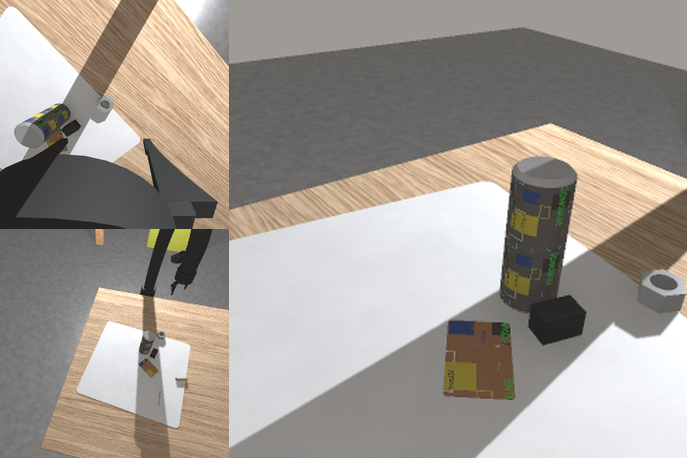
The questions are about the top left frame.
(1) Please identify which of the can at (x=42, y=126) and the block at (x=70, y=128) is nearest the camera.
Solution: The can is closer.
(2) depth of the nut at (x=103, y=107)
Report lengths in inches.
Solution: It's about 14.1 in away.
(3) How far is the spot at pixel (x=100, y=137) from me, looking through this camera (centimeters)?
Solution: It's roughly 40.3 cm from the lens.
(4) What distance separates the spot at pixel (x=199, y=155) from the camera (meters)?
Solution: 0.398 m, roughly.
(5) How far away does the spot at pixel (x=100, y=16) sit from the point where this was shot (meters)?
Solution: The camera is 0.299 m from the spot at pixel (x=100, y=16).
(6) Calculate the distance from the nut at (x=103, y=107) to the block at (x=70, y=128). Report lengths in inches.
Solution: Approximately 4.0 in.
